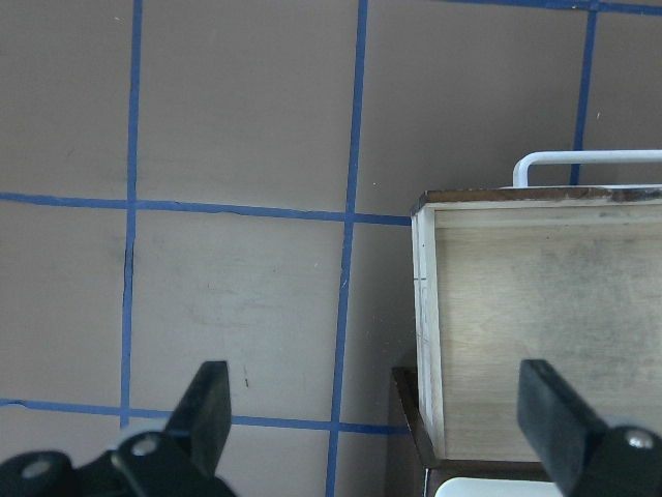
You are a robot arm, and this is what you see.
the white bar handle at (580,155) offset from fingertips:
17.8 centimetres right; 6.3 centimetres up; 25.4 centimetres forward.
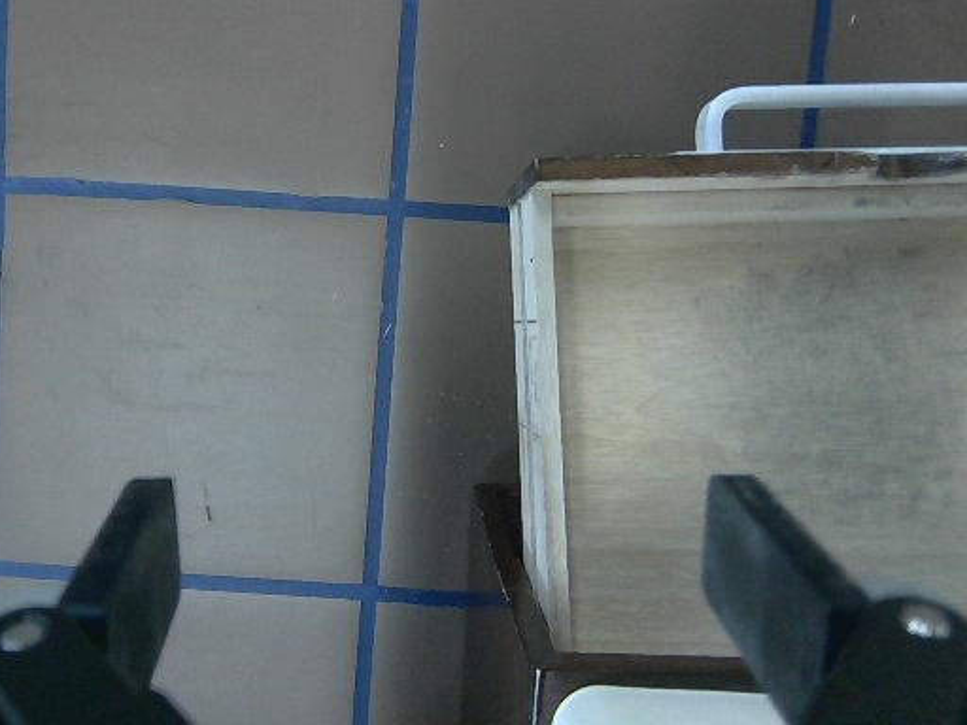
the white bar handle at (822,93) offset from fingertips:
17.9 centimetres right; 6.7 centimetres up; 25.3 centimetres forward.
